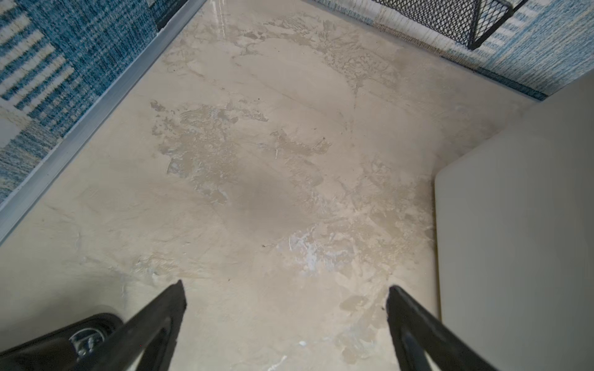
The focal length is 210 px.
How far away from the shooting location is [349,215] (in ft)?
0.734

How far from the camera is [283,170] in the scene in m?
0.230

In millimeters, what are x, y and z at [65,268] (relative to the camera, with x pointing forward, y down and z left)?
(178, 72, 189)

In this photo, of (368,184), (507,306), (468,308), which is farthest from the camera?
(368,184)

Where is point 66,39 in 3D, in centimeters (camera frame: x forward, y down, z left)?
(22.9, -14.5, 24.2)

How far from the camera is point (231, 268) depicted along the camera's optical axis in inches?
7.51

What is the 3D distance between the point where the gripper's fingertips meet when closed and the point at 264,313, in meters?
0.108

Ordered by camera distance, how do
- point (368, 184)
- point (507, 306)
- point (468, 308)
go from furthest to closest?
point (368, 184) > point (468, 308) > point (507, 306)

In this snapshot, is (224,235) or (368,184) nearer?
(224,235)

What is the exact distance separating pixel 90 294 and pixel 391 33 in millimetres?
526

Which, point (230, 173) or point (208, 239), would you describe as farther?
point (230, 173)

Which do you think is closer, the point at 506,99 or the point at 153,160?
the point at 153,160

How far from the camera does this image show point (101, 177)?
20.7 centimetres

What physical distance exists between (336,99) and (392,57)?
0.137 metres

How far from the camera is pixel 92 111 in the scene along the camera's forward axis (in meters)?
0.277

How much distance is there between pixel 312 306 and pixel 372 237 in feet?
0.295

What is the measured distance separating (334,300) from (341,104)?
0.719ft

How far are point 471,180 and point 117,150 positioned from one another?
35.8 centimetres

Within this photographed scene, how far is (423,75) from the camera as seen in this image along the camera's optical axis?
1.062ft

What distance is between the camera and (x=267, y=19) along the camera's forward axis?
1.040 ft

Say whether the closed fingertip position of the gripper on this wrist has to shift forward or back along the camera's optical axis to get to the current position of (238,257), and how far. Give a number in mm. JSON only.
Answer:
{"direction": "forward", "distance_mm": 101}

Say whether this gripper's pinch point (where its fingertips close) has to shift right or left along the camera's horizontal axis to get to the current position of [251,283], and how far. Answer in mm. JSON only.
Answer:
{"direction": "left", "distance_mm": 30}

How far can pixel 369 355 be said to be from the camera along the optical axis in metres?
0.184

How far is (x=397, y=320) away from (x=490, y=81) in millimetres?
482

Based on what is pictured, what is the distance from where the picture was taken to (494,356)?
0.151m

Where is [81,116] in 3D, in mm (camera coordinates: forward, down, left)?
(274, -78, 269)

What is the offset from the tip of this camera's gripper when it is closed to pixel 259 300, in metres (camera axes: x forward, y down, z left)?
(0.091, 0.050, 0.022)
